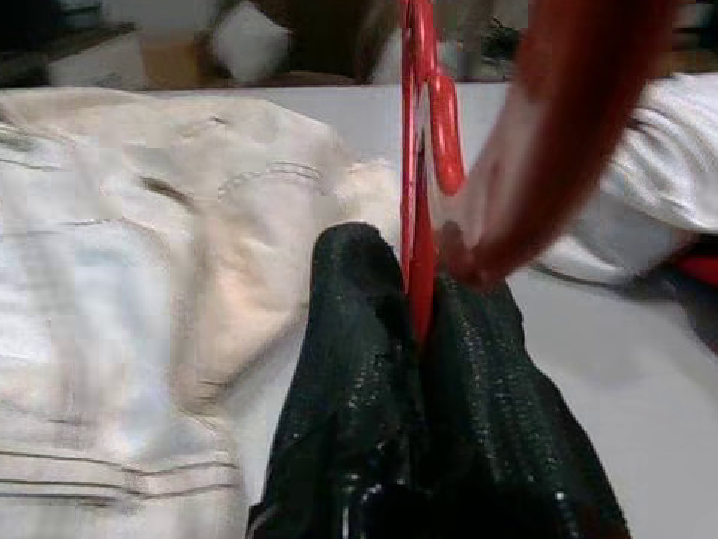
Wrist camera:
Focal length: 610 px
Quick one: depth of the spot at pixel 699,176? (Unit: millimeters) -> Roughly 291 millimeters.
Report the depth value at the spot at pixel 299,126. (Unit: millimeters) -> The depth is 411 millimeters.
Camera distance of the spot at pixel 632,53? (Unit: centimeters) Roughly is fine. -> Around 7 centimeters.
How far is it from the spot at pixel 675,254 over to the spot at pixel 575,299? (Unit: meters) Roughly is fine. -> Roughly 0.07 meters in a straight line.
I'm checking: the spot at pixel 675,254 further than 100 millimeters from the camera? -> yes
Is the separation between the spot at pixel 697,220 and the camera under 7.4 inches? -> no
